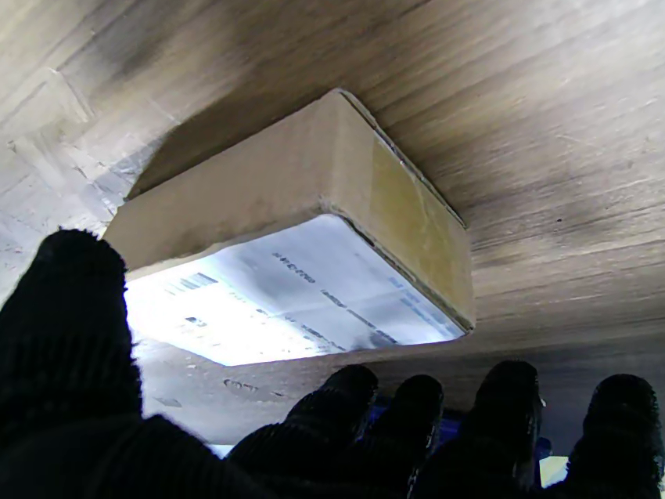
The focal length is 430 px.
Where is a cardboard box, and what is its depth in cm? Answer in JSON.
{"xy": [292, 249], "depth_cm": 11.4}
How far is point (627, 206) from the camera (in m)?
0.149
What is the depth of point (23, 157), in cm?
17.6
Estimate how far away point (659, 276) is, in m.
0.179
